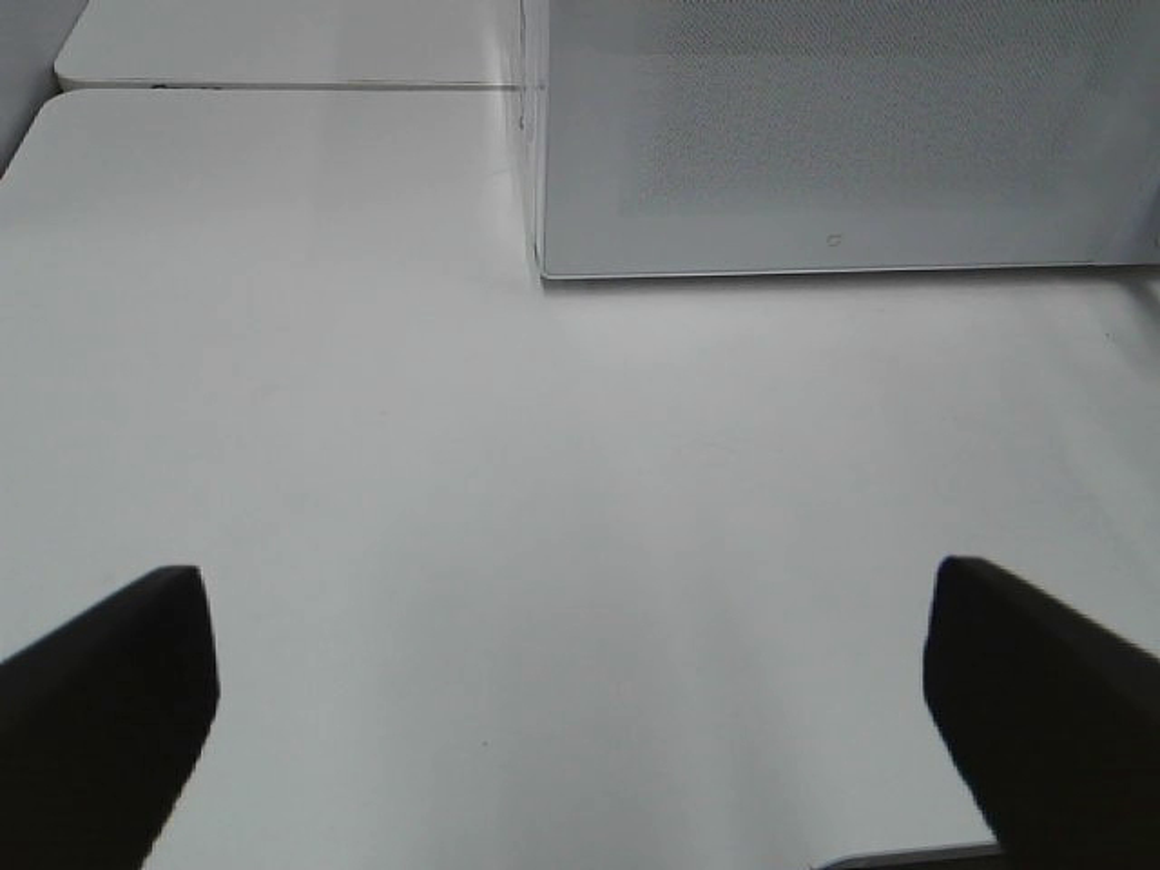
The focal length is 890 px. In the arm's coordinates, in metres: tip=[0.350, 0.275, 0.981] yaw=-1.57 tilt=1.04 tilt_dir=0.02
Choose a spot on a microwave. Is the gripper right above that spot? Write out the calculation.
Microwave: at (836, 125)
Going straight down, the gripper lands: below the picture
Offset right in the picture ≈ 0.134 m
Offset up in the picture ≈ 0.345 m
Picture right, in the arm's axes = (cos(yaw), sin(yaw)) = (cos(-1.57), sin(-1.57)) = (0.001, -1.000)
Picture up, in the arm's axes = (-sin(yaw), cos(yaw)) = (1.000, 0.001)
Move = offset right × picture right + offset up × picture up = 0.134 × (0.001, -1.000) + 0.345 × (1.000, 0.001) = (0.345, -0.134) m
Goal = tip + move = (0.350, 0.275) + (0.345, -0.134) = (0.695, 0.141) m
Distance to move = √(0.345² + (-0.134)²) = 0.370 m
Lined up (within 0.02 m)? 0.370 ≥ 0.02, so no
